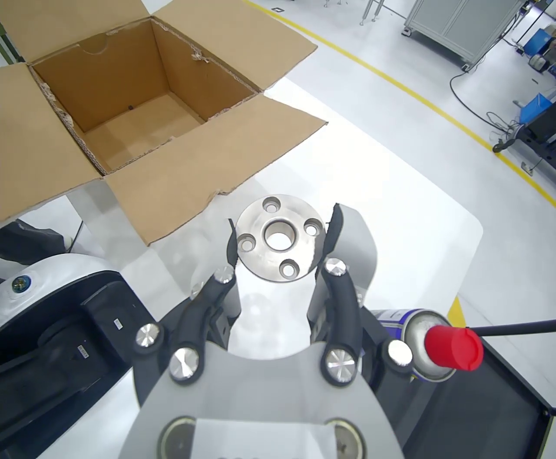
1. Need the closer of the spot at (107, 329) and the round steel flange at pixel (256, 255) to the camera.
The round steel flange at pixel (256, 255).
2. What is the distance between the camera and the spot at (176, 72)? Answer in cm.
Around 41.9 cm.
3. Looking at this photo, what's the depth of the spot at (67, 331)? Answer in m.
Around 0.578 m.
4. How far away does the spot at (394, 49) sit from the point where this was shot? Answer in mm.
Around 2121 mm.
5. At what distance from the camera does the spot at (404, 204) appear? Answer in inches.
Around 17.0 in.
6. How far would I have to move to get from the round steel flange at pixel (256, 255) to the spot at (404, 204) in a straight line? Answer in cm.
Around 43.8 cm.
